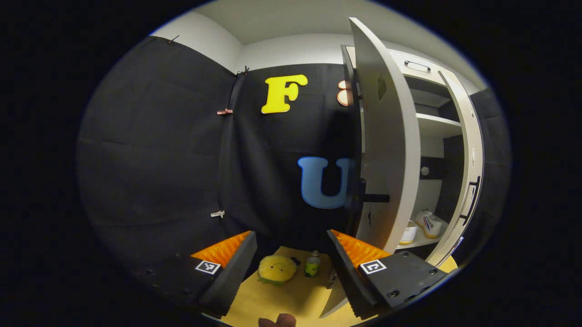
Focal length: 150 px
the small bottle at (312, 263) depth from viewpoint:
46.6 cm
viewer distance to the yellow plush toy at (276, 269):
46.6 cm
point (303, 99) z distance from camera:
79.5 cm
3D dist point (279, 92) to the small bottle at (312, 263):
106.0 cm
estimated depth of point (319, 165):
77.6 cm
camera range to point (279, 92):
81.8 cm
point (237, 260) vs point (270, 201) farther:
Point (270, 201)
